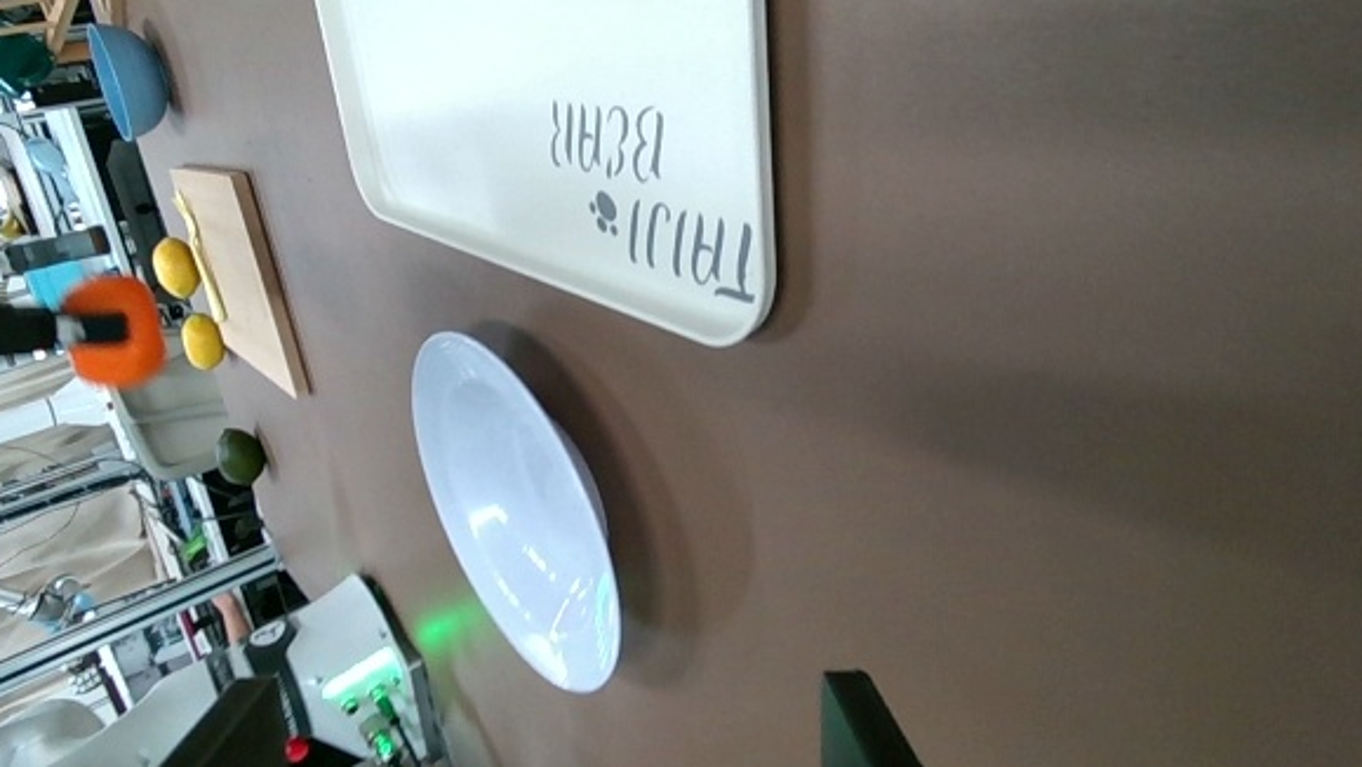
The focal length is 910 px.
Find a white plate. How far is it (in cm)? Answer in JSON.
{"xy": [506, 478], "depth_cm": 56.5}
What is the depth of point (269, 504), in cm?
147.2
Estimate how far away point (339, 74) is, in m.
0.571
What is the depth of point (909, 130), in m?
0.261
